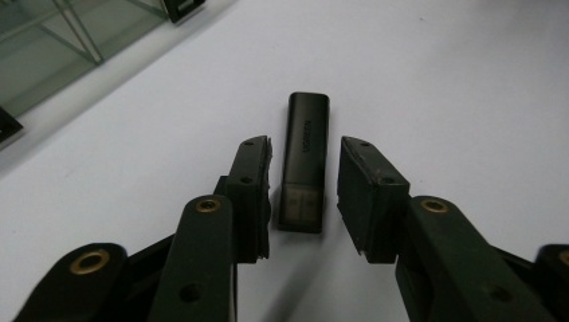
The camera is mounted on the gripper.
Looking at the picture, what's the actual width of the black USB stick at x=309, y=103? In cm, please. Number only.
1.5
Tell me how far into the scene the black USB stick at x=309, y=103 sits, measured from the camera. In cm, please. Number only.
12.7
